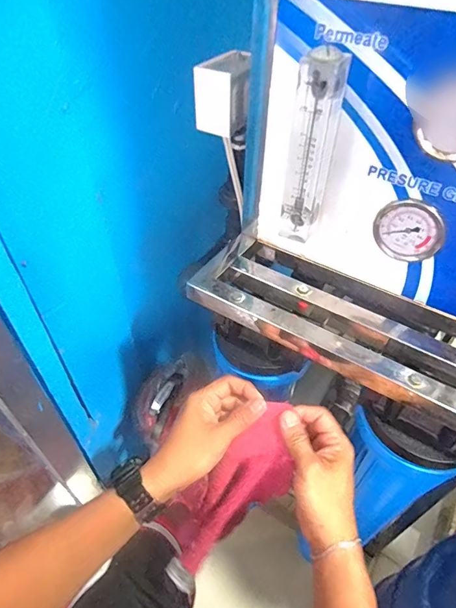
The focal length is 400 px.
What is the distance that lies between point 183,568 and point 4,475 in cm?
70.1

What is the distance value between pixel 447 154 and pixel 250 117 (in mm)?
198

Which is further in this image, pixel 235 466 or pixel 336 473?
pixel 235 466

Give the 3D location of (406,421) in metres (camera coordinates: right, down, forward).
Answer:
(0.182, 0.120, 0.402)

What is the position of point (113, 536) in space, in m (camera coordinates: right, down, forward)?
(-0.113, 0.230, 0.382)

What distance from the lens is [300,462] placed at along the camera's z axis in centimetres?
38.8

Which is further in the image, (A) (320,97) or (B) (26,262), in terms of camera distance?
(B) (26,262)

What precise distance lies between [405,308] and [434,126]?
0.197m

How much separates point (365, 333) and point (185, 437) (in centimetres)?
23.0

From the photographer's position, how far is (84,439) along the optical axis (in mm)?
639

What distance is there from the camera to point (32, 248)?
17.11 inches

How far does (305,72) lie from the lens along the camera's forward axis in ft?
1.087

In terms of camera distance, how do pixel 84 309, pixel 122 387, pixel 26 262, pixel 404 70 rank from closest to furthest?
pixel 404 70 → pixel 26 262 → pixel 84 309 → pixel 122 387

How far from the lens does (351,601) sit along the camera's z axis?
33.2cm

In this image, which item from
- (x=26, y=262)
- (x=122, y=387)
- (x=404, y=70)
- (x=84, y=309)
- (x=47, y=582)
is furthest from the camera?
(x=122, y=387)

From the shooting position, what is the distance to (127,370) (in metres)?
0.684

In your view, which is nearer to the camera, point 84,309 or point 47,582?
point 47,582

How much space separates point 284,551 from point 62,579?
59.5 centimetres

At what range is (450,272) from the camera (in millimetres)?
399

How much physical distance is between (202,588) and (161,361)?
52.7cm

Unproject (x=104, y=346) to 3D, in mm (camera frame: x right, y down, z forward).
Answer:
(-194, 67, 616)

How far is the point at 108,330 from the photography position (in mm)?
608

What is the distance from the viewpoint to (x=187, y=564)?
0.515 m
